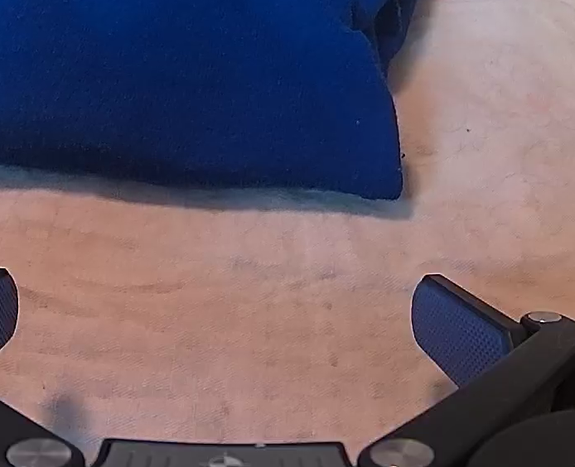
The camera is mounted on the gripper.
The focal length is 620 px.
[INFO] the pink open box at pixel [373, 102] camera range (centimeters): no pink open box visible
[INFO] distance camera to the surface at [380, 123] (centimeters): 20
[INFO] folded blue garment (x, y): [171, 39]
